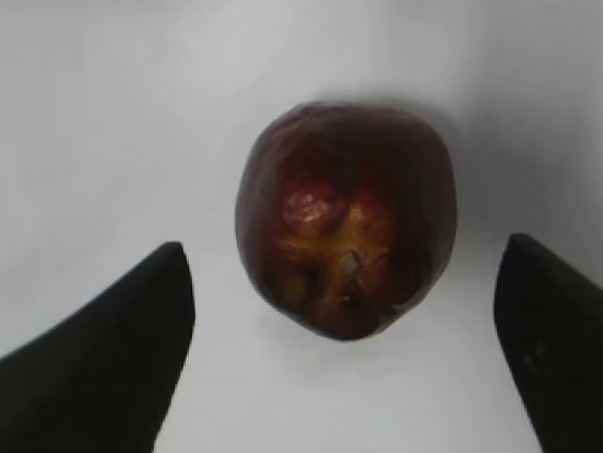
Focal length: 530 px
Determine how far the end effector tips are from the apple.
About 1.8cm straight-line.
